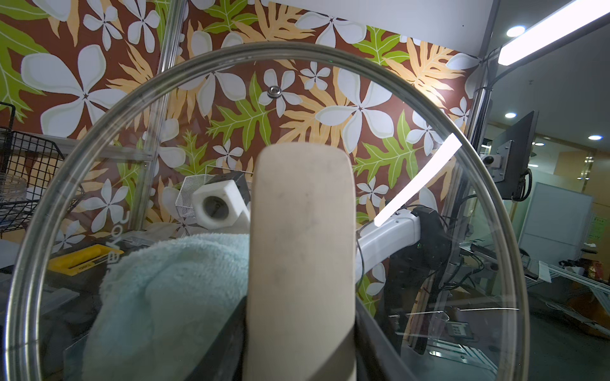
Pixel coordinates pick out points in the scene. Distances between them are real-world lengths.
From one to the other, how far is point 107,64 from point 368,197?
793mm

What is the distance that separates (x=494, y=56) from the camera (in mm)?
638

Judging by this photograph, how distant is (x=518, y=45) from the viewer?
55.9cm

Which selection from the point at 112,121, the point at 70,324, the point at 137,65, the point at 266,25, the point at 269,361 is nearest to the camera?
the point at 269,361

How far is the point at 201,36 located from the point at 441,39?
784 mm

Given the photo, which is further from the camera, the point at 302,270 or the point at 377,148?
the point at 377,148

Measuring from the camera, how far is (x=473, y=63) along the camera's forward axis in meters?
0.699

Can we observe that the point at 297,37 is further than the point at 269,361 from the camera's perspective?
Yes

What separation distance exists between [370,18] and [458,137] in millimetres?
718

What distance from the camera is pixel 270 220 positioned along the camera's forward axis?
76mm

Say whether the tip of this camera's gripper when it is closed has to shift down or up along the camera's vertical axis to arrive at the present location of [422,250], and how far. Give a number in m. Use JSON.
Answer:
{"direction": "down", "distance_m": 0.060}

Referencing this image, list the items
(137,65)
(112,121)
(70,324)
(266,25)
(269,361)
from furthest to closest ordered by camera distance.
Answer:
(266,25) > (137,65) > (70,324) > (112,121) > (269,361)

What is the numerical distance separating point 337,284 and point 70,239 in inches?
30.70

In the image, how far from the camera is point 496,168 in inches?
25.86

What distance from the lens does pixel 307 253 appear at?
0.076m

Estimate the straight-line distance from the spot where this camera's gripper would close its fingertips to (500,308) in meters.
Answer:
0.137

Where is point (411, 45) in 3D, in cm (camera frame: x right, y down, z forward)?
(35.4, -43.2, 69.1)

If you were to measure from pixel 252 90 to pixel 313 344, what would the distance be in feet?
2.405

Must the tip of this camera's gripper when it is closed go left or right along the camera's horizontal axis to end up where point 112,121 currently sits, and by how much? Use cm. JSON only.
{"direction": "left", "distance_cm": 13.0}

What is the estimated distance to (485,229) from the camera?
15.0cm

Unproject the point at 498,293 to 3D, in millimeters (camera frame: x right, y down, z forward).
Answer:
(129, 65, 140)

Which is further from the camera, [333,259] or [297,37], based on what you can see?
[297,37]

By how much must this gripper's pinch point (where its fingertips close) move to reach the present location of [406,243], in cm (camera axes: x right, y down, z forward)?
(18.6, 4.5, 28.9)

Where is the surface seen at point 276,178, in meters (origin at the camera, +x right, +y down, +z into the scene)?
(-0.010, -0.003, 0.078)

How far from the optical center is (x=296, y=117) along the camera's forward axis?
0.699 metres

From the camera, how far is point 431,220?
0.384 metres

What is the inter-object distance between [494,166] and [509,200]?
13.6cm
